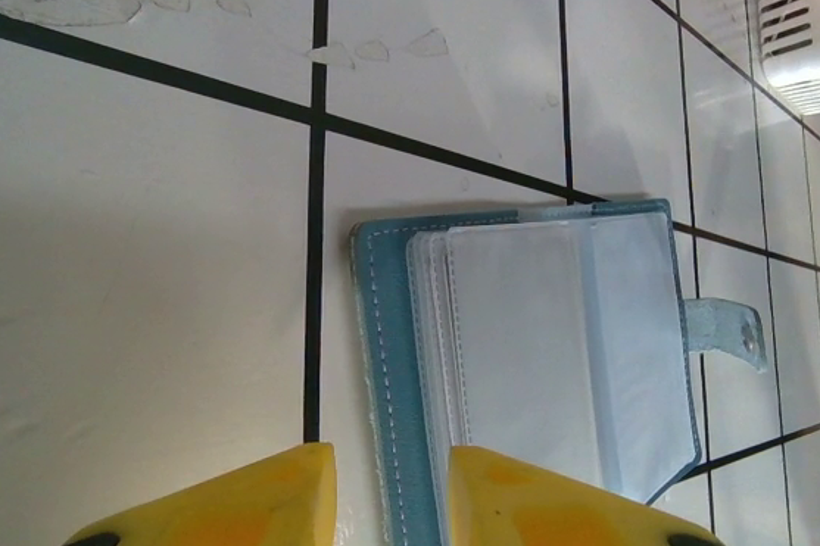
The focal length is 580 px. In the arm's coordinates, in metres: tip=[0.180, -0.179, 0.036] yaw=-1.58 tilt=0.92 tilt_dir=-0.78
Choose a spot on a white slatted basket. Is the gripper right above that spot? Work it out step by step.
White slatted basket: at (804, 59)
Going straight down, the gripper lands at: (291, 450)
Error right in the image ≈ 0.310 m
Error up in the image ≈ 0.179 m
Image right, in the arm's axes = (cos(yaw), sin(yaw)) = (cos(-1.58), sin(-1.58)) = (-0.009, -1.000)
Image up, in the arm's axes = (-sin(yaw), cos(yaw)) = (1.000, -0.009)
Move = error right * image right + error up * image up = 0.310 * (-0.009, -1.000) + 0.179 * (1.000, -0.009) = (0.176, -0.312) m
Goal = tip + move = (0.180, -0.179) + (0.176, -0.312) = (0.356, -0.491) m
Length of the move = sqrt(0.176^2 + (-0.312)^2) = 0.358 m
Lined up (within 0.02 m)? 0.358 >= 0.02, so no
